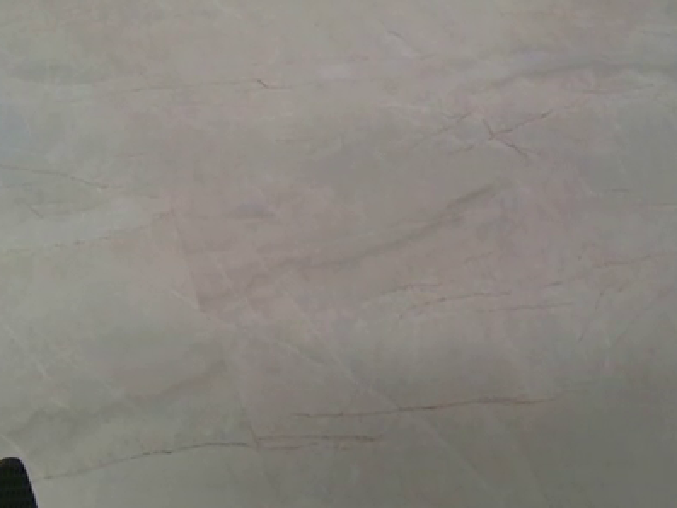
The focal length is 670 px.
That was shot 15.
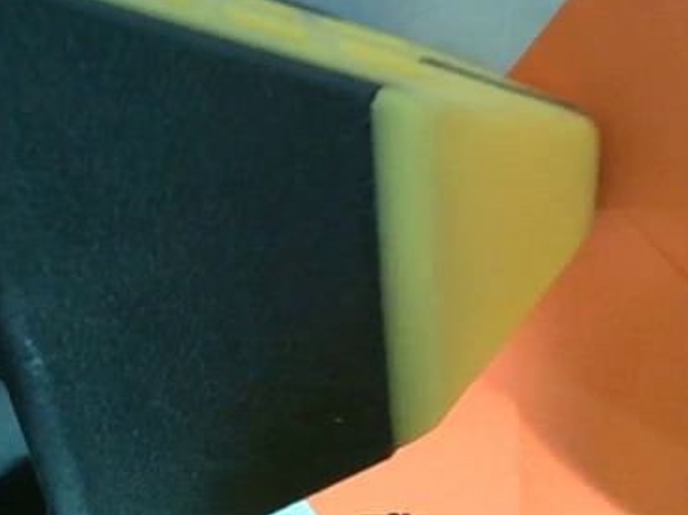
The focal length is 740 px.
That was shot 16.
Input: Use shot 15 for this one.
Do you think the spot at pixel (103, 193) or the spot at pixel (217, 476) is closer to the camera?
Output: The spot at pixel (217, 476).
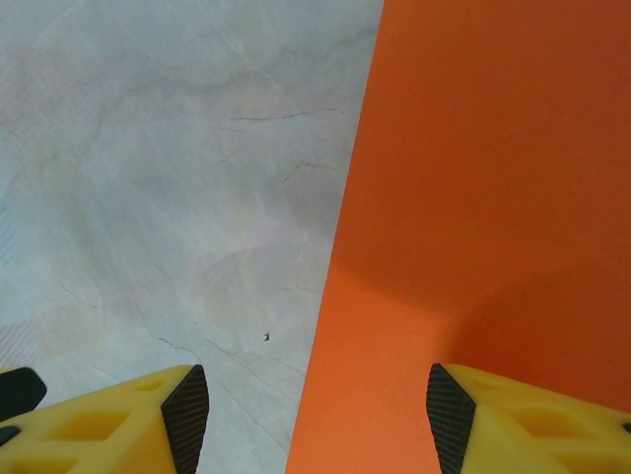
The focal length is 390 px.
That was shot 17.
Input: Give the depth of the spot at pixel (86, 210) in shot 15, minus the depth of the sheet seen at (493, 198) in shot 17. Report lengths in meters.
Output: 0.135 m.
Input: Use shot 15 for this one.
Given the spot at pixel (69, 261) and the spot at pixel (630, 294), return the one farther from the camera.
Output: The spot at pixel (69, 261).
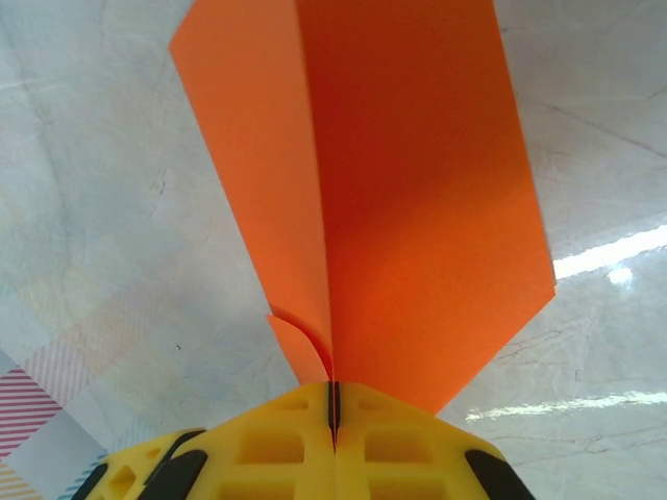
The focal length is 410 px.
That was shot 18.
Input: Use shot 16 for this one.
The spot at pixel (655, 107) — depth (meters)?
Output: About 0.085 m.
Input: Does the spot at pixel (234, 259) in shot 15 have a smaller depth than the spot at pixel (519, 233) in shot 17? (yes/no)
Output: No.
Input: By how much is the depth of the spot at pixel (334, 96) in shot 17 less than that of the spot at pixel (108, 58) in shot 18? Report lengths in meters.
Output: 0.040 m.
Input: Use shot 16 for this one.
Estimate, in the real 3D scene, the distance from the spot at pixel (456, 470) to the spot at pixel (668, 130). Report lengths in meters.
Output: About 0.065 m.
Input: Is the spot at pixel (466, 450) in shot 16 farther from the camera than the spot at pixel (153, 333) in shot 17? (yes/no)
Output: No.
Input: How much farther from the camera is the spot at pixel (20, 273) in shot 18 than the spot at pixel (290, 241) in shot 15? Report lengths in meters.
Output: 0.116 m.
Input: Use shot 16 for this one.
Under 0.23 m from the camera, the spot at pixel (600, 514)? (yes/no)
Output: Yes.
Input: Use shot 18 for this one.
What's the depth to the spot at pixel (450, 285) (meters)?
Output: About 0.120 m.
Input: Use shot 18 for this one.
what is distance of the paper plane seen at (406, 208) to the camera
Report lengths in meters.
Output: About 0.112 m.
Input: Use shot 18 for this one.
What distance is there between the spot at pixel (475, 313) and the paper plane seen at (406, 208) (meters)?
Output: About 0.039 m.
